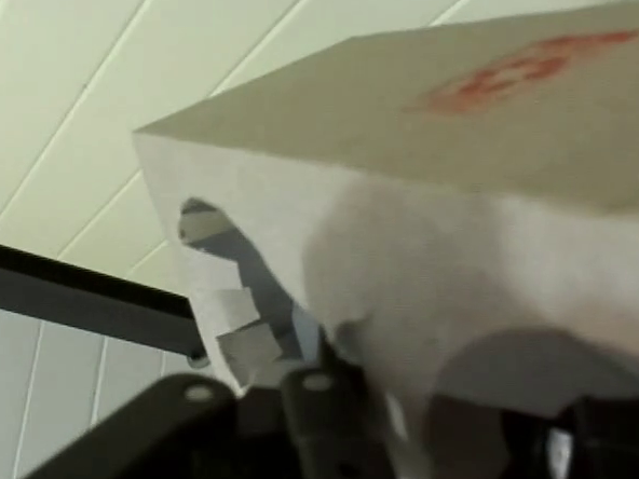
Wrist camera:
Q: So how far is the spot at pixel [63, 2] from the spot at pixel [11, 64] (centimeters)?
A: 9 centimeters
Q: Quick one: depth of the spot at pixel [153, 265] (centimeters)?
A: 88 centimeters
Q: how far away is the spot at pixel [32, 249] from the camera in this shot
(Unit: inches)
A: 34 inches
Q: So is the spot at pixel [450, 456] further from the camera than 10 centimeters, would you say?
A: yes
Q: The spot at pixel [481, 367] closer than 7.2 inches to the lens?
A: yes
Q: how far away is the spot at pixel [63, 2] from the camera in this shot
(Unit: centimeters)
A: 51 centimeters
